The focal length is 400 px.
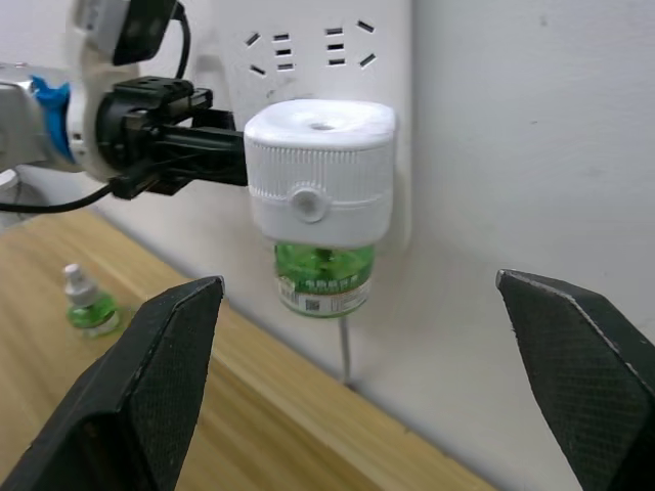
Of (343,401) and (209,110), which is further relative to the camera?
(343,401)

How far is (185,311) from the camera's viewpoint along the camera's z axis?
0.263ft

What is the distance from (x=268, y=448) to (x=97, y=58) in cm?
29.2

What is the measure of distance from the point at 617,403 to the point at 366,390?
354 mm

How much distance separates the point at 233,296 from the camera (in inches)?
18.16

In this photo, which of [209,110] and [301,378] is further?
[301,378]

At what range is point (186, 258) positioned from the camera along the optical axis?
50.3 cm

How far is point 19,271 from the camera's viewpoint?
477mm

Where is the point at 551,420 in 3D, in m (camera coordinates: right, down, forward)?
(0.046, 0.036, 0.080)

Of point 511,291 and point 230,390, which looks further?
point 230,390

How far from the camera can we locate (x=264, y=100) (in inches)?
7.50

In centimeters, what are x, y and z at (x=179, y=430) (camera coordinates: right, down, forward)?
(-2.8, 3.5, 7.4)

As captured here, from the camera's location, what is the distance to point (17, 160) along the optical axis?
0.708ft

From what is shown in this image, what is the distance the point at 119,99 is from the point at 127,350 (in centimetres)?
17.9

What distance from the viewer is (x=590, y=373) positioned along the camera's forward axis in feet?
0.225

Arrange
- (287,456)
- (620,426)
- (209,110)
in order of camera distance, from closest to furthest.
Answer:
(620,426) < (209,110) < (287,456)

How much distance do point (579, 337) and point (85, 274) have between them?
445 mm

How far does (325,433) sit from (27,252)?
0.452 m

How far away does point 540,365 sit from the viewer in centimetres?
8.4

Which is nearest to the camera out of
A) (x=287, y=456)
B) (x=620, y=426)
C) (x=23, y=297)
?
(x=620, y=426)

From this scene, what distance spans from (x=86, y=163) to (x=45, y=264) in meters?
0.365

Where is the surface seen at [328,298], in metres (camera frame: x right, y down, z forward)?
(0.000, 0.023, 0.171)

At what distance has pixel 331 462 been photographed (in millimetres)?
310
